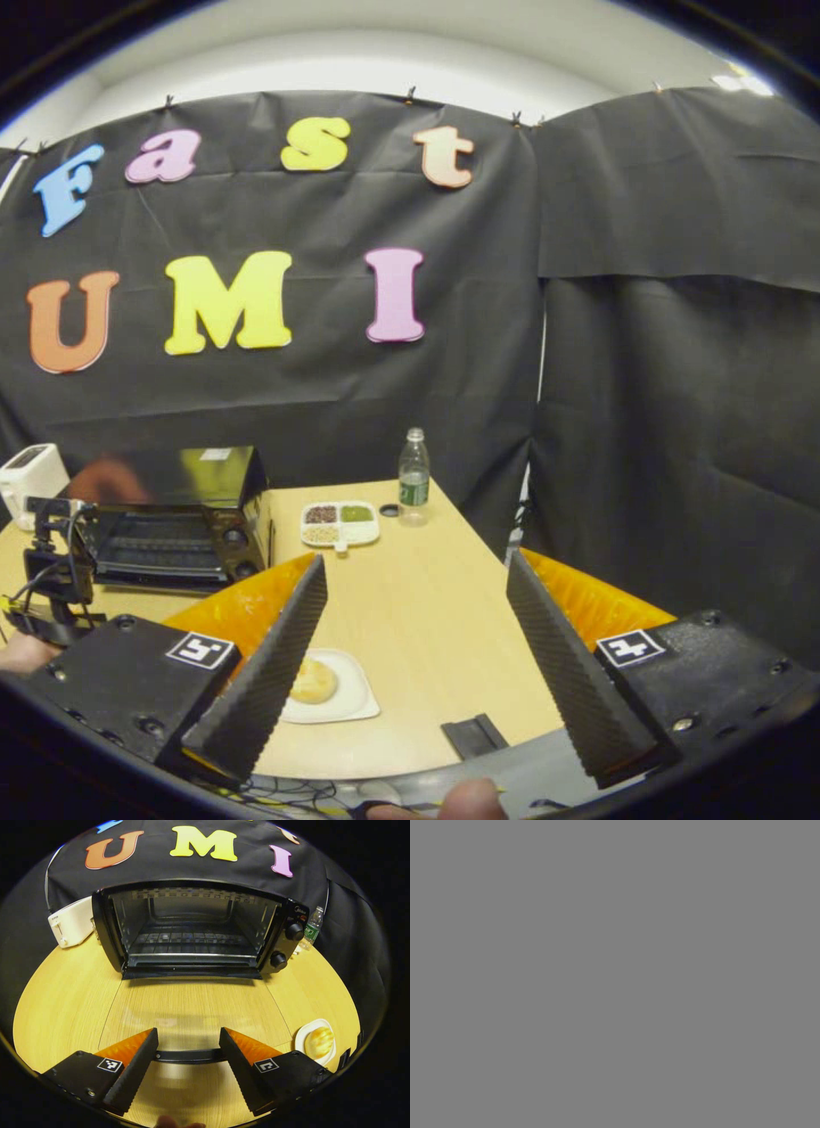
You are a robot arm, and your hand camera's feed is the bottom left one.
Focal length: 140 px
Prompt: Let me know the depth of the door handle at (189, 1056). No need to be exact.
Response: About 12 cm

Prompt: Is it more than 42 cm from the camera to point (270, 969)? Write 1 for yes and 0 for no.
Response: 0

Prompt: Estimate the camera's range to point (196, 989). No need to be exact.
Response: About 22 cm

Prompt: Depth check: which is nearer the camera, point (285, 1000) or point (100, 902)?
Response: Point (100, 902)

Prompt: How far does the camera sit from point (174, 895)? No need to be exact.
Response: About 14 cm

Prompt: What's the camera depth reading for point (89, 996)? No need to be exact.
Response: About 18 cm

